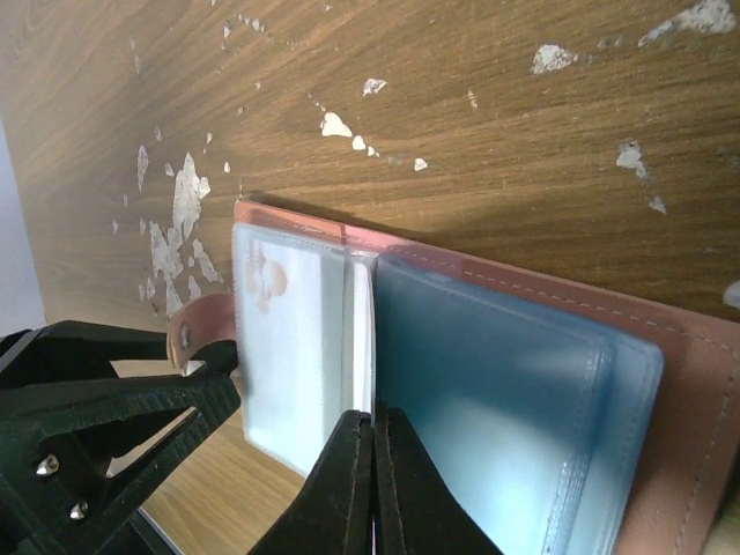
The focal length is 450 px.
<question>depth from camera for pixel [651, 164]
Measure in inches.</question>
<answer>3.2 in</answer>
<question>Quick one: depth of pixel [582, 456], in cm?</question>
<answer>9.0 cm</answer>
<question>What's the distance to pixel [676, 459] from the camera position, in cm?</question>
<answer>8.3 cm</answer>
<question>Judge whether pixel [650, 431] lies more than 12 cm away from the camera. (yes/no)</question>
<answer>no</answer>
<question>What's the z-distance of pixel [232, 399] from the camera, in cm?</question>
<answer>17.5 cm</answer>
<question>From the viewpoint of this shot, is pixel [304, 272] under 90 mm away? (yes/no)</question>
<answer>no</answer>
